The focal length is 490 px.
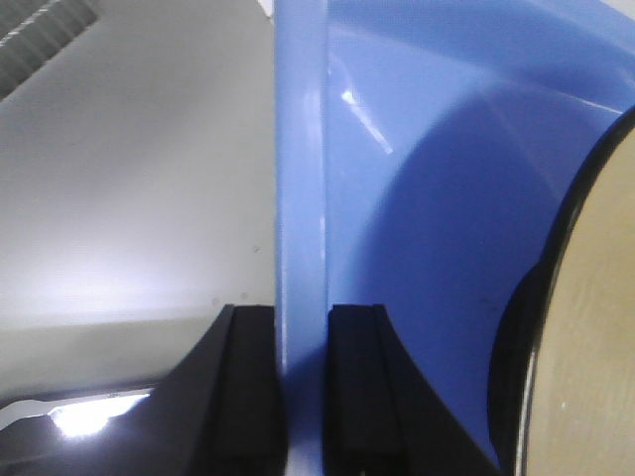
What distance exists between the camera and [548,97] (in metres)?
0.21

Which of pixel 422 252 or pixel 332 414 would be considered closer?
pixel 332 414

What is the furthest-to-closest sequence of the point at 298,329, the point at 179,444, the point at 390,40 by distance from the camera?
the point at 390,40 > the point at 298,329 > the point at 179,444

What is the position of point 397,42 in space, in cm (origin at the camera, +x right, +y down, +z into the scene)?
(3.2, -6.2, 17.4)

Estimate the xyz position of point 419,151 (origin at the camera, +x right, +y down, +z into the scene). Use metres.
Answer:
(0.042, -0.024, 0.182)

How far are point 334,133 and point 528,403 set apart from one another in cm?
10.2

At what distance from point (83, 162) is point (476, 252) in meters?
0.96

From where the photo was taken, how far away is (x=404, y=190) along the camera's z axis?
179mm

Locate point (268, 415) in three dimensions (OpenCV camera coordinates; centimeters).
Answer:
(-0.6, 3.2, 7.8)

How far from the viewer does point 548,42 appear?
0.591 feet

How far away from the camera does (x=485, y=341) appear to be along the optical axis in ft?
0.62

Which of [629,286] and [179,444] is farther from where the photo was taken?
[629,286]

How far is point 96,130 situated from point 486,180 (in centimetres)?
97.6

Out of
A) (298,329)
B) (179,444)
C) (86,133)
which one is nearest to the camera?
(179,444)

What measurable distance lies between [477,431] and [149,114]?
3.282 feet

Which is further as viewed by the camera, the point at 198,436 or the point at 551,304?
the point at 551,304

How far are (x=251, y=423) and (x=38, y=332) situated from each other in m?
1.05

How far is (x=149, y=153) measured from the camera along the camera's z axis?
40.57 inches

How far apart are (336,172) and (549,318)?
0.273 ft

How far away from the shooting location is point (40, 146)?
98.5cm

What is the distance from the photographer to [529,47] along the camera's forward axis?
0.597 ft

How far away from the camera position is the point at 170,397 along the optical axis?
0.07 m

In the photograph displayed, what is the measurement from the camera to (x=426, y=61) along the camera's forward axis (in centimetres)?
18.1
